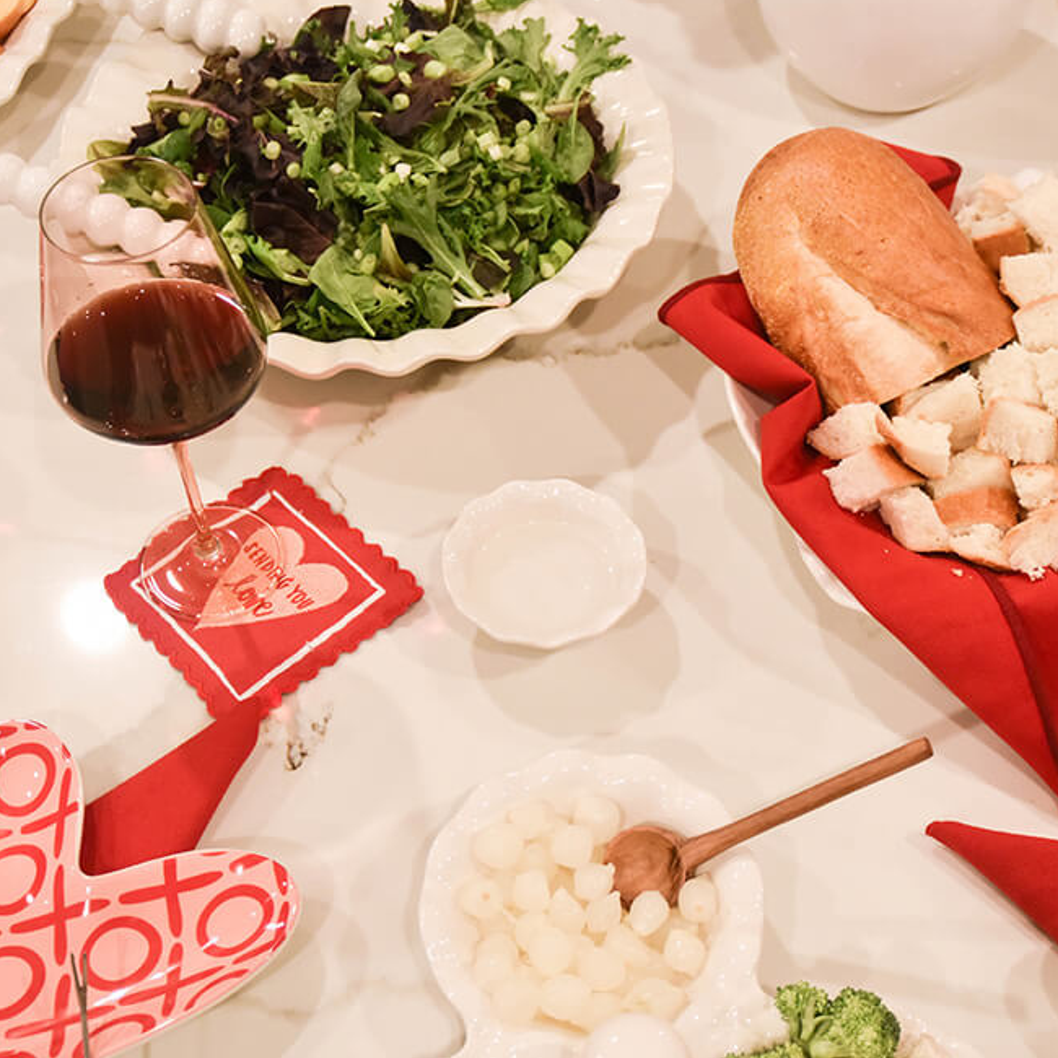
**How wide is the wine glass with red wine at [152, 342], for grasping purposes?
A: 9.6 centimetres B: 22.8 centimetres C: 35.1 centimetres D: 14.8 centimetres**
A

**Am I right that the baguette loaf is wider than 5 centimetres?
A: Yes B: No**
A

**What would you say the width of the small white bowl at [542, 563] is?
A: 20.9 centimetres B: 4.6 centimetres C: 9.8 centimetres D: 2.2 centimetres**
C

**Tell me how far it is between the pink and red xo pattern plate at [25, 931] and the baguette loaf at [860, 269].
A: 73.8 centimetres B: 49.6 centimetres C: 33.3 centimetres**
B

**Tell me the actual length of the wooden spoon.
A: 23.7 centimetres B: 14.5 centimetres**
B

